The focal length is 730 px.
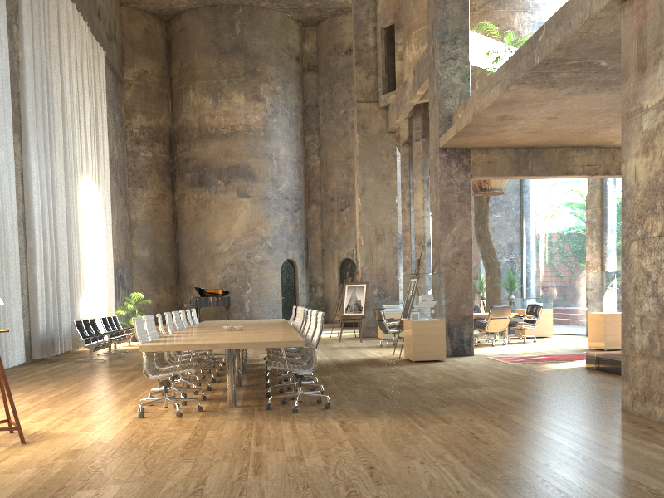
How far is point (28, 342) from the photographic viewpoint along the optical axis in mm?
14515

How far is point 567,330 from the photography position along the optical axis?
32.1 m

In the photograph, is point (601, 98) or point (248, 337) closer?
point (248, 337)

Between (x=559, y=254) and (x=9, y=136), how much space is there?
2757 cm

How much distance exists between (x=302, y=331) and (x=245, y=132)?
17.7 metres

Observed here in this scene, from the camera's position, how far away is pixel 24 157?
1497 cm

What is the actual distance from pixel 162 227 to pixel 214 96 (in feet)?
16.6

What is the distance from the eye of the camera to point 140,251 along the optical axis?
26681mm

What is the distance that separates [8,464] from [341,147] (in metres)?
23.4

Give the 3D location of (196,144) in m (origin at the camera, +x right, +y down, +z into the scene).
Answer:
(-4.91, -3.71, 27.20)

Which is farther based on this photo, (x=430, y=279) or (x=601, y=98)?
(x=430, y=279)

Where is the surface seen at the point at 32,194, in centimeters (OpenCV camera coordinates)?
(-598, -106, 1494)

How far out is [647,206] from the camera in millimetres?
6579

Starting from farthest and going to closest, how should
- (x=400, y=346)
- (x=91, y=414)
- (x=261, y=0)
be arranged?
1. (x=261, y=0)
2. (x=400, y=346)
3. (x=91, y=414)

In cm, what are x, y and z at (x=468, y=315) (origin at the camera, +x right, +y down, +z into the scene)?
(255, 125, 1356)

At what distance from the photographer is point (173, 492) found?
4.35 m

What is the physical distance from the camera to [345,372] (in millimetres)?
11211

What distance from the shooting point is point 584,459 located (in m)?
4.93

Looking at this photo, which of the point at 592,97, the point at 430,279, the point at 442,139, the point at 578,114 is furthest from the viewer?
the point at 430,279

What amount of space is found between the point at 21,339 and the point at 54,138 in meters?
5.20

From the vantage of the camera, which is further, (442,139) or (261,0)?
(261,0)

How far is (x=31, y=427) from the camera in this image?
6866 millimetres

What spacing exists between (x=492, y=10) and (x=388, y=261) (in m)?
6.95
